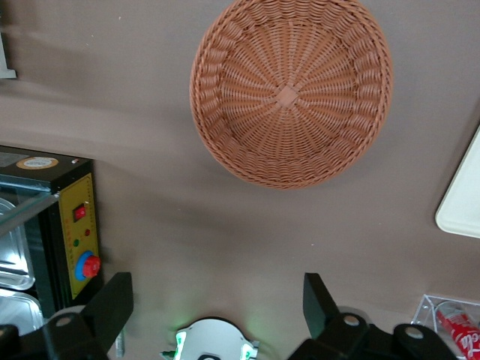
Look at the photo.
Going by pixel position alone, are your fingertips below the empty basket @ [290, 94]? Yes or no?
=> Yes.
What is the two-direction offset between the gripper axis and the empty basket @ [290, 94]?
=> 92 millimetres to the right / 142 millimetres up.
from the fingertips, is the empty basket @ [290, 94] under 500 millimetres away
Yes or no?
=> Yes.
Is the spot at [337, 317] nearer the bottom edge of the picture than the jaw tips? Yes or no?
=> Yes.
